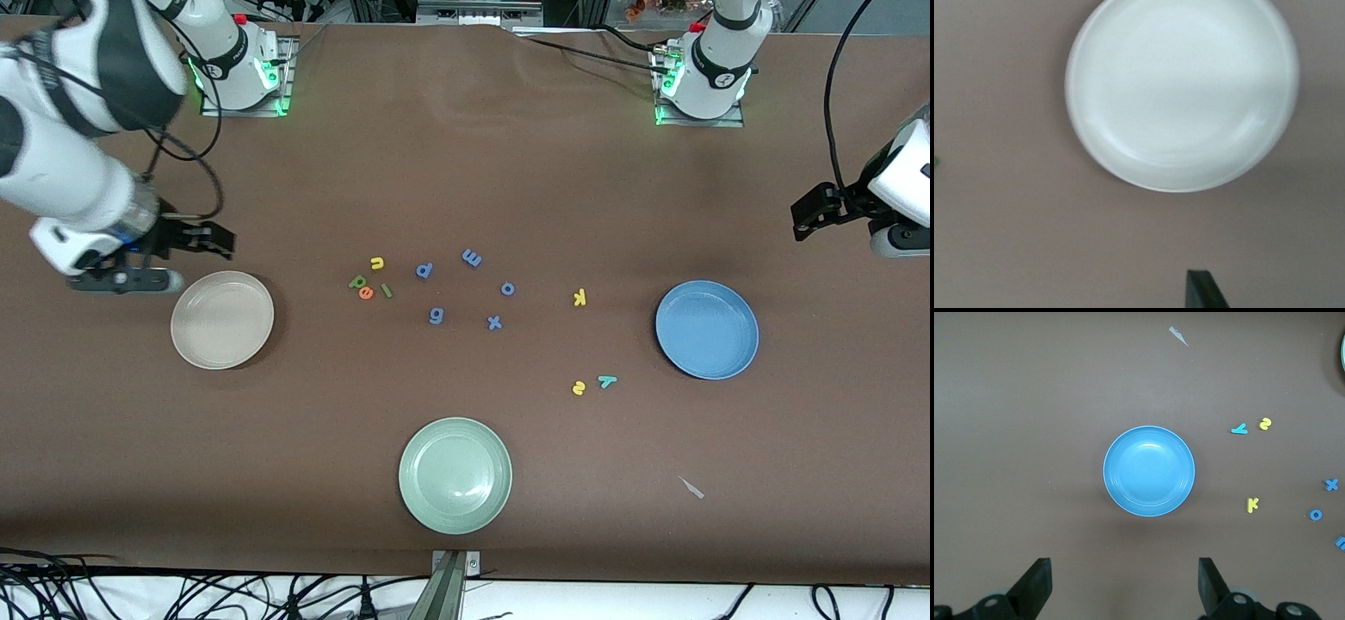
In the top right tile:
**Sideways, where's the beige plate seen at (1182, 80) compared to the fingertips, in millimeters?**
Right by 102 millimeters

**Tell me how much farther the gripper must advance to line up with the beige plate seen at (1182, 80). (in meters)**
0.264 meters

